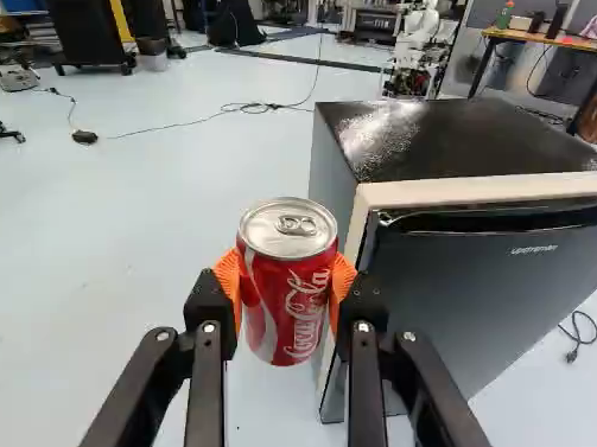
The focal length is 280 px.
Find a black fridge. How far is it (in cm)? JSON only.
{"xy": [487, 219], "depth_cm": 37.7}
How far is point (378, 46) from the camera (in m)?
5.252
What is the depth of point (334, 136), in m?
0.536
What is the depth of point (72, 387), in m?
0.868
